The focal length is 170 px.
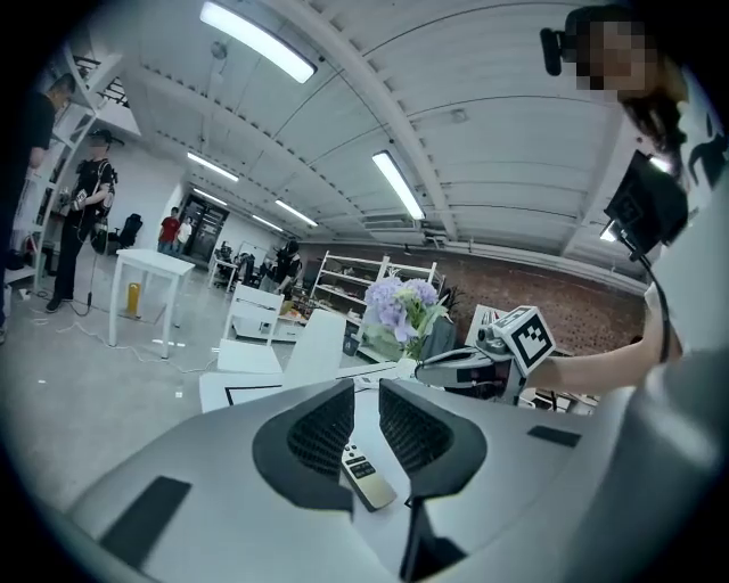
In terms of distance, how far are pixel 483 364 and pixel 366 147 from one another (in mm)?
2605

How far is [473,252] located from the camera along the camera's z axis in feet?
8.716

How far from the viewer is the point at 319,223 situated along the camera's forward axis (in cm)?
471.7

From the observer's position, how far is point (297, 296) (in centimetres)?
459.1

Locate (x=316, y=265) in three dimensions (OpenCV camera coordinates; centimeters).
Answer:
(-150.2, -83.5, 487.4)

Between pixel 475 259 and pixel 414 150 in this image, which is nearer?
pixel 414 150

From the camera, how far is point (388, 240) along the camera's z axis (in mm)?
3913

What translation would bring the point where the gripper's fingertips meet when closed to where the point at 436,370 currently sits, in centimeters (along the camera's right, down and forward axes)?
(8.5, 4.9, 10.1)

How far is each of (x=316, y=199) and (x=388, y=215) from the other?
1783 mm

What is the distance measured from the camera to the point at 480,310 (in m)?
2.121

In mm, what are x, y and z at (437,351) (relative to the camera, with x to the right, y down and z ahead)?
(1045, 847, 2391)

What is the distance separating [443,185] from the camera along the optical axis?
80.28 inches

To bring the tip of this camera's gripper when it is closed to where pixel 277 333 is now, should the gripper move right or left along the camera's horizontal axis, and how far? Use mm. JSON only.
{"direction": "left", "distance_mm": 1291}

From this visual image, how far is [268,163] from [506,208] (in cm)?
412.6

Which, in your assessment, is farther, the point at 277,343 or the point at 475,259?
the point at 475,259

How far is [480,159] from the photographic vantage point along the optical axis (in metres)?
1.402

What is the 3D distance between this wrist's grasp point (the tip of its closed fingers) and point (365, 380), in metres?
0.441

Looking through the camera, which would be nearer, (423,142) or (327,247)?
(423,142)

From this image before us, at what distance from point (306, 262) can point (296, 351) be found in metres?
5.488

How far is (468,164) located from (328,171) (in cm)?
219.1

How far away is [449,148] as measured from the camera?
1.445 metres

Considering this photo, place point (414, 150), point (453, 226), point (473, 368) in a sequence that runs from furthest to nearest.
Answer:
point (453, 226), point (414, 150), point (473, 368)

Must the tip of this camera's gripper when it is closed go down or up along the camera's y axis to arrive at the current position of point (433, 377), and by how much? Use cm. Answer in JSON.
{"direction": "down", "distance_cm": 6.1}

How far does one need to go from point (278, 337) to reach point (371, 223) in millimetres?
2870

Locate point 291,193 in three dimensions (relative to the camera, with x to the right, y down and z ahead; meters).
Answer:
(-1.835, -2.439, 3.588)

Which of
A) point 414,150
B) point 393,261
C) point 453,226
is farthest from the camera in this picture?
point 393,261

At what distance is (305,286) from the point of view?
4.900 meters
